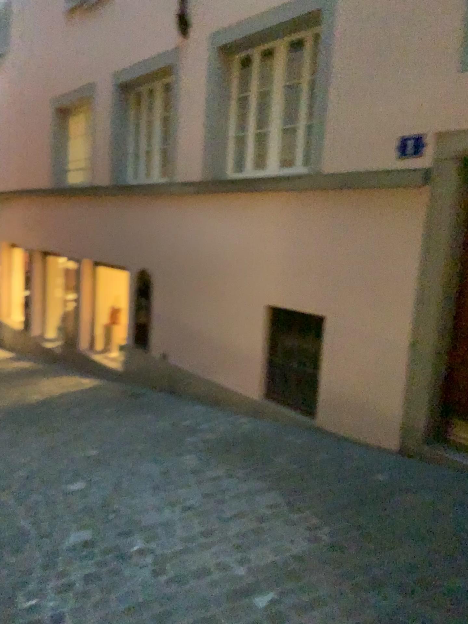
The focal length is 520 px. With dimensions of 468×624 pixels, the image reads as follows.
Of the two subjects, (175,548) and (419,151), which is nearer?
(175,548)

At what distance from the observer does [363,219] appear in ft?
13.4

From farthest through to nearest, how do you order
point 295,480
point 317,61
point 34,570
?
point 317,61
point 295,480
point 34,570

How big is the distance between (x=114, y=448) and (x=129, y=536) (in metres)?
1.51

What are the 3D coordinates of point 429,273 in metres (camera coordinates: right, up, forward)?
(1.38, 0.23, 3.69)

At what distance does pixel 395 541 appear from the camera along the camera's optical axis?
104 inches

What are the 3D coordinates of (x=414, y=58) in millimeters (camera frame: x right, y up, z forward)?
(1285, 1748, 3711)

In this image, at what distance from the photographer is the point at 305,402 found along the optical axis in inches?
184

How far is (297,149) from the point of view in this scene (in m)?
4.88

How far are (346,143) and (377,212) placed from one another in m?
0.65

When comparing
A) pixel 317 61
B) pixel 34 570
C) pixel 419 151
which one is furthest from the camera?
pixel 317 61

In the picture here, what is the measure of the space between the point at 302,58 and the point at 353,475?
3.62 meters

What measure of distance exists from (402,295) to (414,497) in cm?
143

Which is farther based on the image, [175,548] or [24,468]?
[24,468]

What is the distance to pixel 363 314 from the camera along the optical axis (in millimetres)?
4125

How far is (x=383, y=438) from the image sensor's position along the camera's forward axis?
399 centimetres

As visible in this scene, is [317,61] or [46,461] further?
[317,61]

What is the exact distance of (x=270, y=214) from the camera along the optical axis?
4.86 metres

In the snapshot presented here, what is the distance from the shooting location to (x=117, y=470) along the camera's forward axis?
12.1ft

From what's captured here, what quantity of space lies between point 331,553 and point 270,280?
2.78 metres

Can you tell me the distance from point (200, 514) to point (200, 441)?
4.49 feet

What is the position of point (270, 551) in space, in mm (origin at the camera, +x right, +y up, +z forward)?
(183, -1197, 2551)

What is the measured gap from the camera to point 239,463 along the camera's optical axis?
379cm
